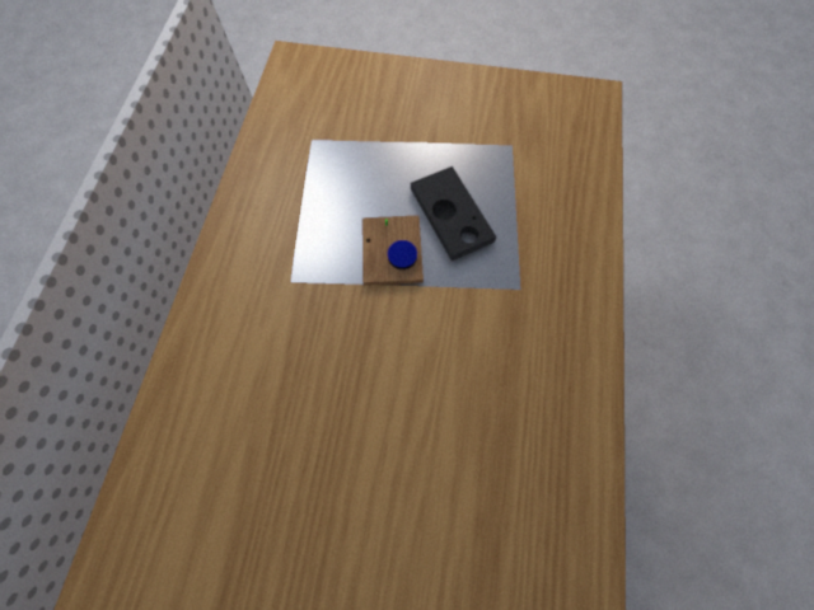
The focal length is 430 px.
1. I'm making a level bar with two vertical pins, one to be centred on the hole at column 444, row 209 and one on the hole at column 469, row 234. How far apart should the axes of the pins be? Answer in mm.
60 millimeters.
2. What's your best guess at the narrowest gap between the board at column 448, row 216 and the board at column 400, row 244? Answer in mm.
12 millimeters.
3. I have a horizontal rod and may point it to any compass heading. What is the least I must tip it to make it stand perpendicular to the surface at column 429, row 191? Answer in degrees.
90 degrees.
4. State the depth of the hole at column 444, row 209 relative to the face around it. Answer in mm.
16 millimeters.
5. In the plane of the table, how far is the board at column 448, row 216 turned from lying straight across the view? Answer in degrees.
65 degrees.
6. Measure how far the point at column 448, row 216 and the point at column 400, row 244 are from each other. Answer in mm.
102 millimeters.
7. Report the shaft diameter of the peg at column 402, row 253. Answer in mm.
47 millimeters.
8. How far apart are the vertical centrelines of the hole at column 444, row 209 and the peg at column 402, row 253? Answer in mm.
104 millimeters.
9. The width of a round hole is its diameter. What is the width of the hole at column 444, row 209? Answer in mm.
39 millimeters.
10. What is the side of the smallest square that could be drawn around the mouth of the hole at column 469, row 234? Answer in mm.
30 millimeters.
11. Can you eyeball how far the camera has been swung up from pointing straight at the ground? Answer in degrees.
21 degrees.
